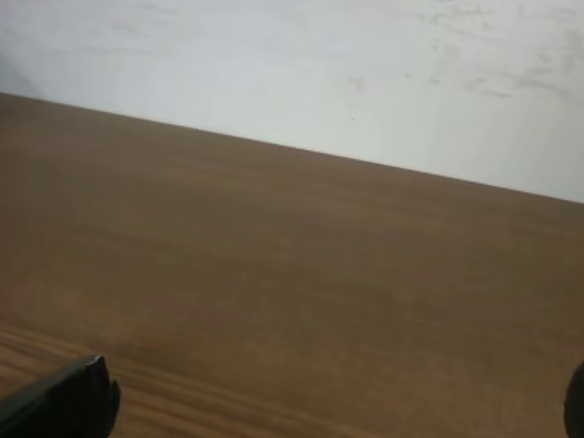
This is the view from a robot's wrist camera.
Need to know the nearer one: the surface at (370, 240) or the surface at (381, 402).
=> the surface at (381, 402)
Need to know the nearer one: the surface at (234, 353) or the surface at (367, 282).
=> the surface at (234, 353)
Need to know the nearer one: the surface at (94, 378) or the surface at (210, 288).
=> the surface at (94, 378)
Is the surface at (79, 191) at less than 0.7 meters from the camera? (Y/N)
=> Y
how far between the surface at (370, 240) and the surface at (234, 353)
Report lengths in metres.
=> about 0.188 meters
